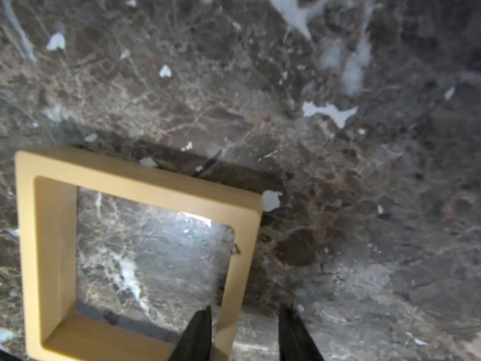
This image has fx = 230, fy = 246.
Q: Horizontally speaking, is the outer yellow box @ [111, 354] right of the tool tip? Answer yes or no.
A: no
